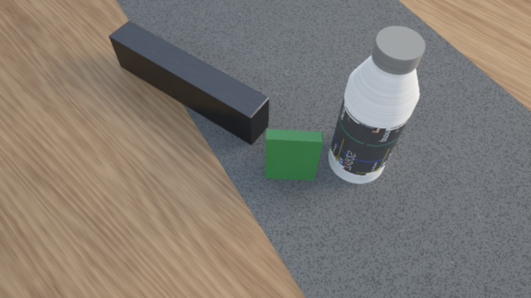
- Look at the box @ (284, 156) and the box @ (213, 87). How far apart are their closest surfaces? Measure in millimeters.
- Around 27 mm
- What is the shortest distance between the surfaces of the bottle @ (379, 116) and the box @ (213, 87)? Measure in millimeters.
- Around 61 mm
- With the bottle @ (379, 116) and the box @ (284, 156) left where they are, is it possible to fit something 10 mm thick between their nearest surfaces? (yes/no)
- Yes
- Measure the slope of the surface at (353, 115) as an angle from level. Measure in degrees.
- Around 89 degrees
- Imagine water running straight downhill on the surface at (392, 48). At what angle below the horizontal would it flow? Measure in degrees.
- Around 0 degrees
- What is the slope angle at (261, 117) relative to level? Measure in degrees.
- Around 90 degrees
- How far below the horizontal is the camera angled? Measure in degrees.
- Around 57 degrees
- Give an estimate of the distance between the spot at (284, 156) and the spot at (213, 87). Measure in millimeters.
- Around 91 mm
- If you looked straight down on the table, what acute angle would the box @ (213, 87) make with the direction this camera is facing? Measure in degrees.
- Around 56 degrees
